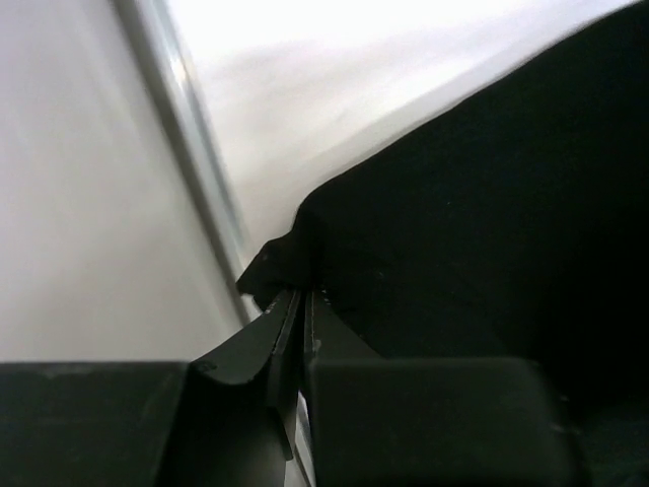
Estimate the real-world distance between the point at x=270, y=151 and the point at x=409, y=106. Give it in m. Answer in a sentence.
Between the point at x=270, y=151 and the point at x=409, y=106, the distance is 0.050 meters.
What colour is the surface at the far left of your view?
It is a pale grey.
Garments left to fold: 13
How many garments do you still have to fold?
13 garments
What's the 3D distance the point at x=262, y=112 to the spot near x=279, y=266, in m? Answer in a sentence.
Between the point at x=262, y=112 and the spot near x=279, y=266, the distance is 0.055 meters.
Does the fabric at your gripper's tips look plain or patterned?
Plain, with no visible pattern
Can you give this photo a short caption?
Gripper fingers at the edge of dark cloth
